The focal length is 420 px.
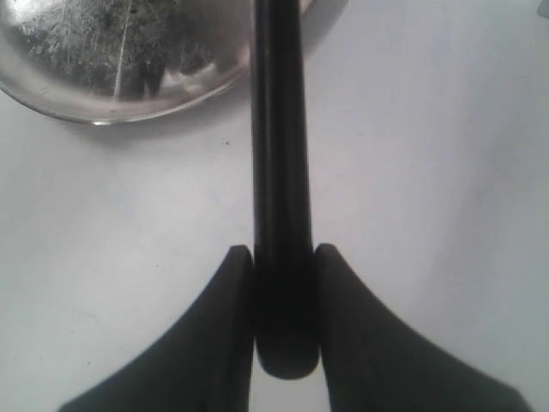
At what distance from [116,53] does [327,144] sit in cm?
14.5

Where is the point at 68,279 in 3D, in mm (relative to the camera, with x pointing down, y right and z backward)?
(54, -118, -245)

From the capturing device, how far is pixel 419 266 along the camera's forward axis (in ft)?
0.69

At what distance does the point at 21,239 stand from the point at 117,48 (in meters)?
0.13

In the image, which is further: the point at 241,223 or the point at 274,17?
the point at 241,223

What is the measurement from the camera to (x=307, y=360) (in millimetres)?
113

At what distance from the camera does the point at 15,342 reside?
24.2 centimetres

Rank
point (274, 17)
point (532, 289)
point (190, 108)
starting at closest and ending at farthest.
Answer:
point (274, 17) → point (532, 289) → point (190, 108)

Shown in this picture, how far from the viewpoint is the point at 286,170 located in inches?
4.66

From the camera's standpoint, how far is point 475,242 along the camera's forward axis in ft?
0.68

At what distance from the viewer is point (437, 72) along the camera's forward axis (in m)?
0.23

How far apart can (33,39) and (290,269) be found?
0.857 ft

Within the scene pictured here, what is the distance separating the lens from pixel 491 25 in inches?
9.27

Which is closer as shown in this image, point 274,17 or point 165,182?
point 274,17

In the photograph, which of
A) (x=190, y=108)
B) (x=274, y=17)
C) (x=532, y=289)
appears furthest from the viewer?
(x=190, y=108)

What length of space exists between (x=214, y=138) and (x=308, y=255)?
14.7 centimetres

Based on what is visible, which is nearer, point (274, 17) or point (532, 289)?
point (274, 17)

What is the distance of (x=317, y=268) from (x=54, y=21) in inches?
10.51

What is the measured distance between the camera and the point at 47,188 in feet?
0.86

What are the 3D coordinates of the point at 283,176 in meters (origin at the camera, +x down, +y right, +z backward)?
(-0.003, 0.003, -0.118)

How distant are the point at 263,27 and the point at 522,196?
0.523 ft

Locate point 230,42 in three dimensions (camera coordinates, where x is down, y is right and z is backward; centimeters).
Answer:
(-8.6, -2.6, -25.5)

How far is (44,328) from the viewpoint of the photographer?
0.792ft
